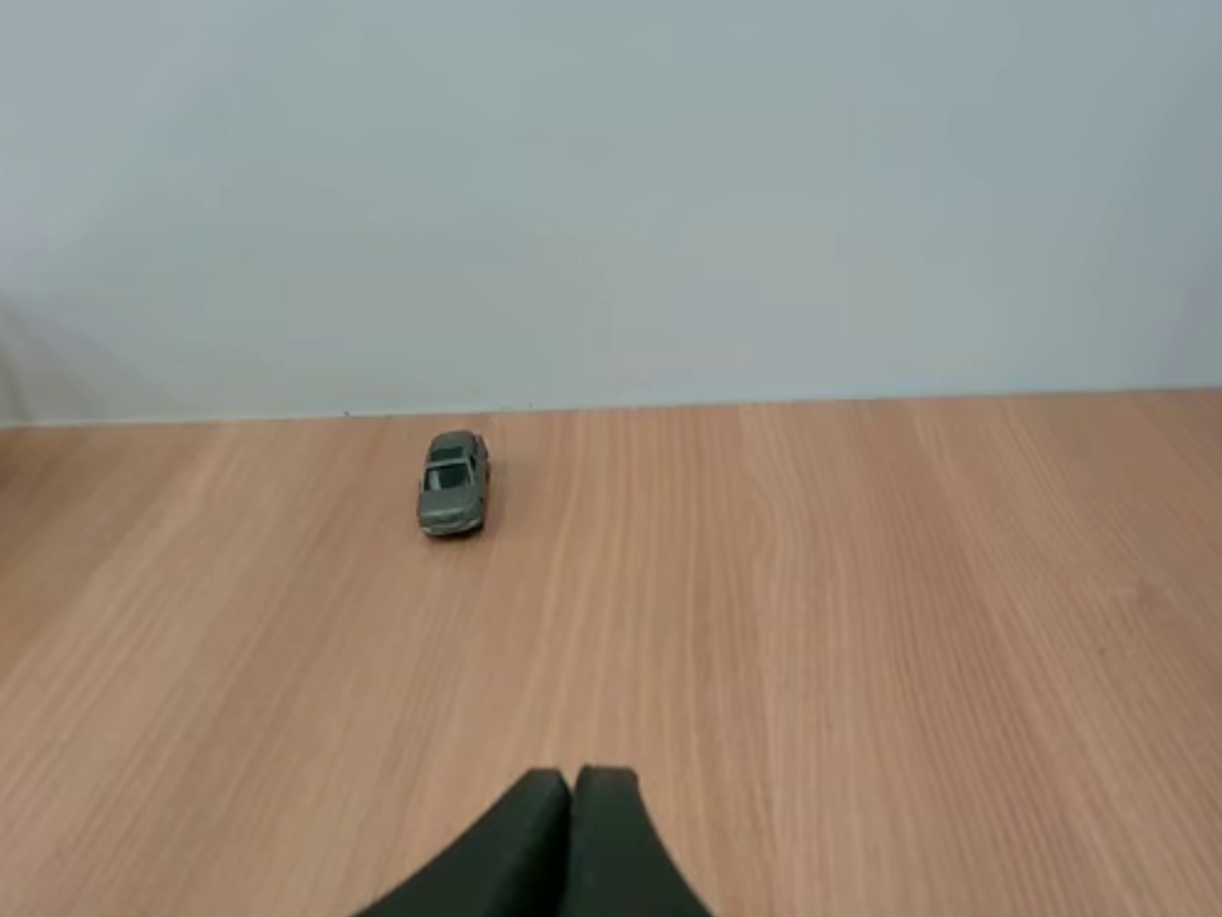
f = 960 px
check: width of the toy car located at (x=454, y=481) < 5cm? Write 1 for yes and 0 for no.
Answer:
1
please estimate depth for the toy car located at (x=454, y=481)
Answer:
The toy car located at (x=454, y=481) sits about 40.3cm away.
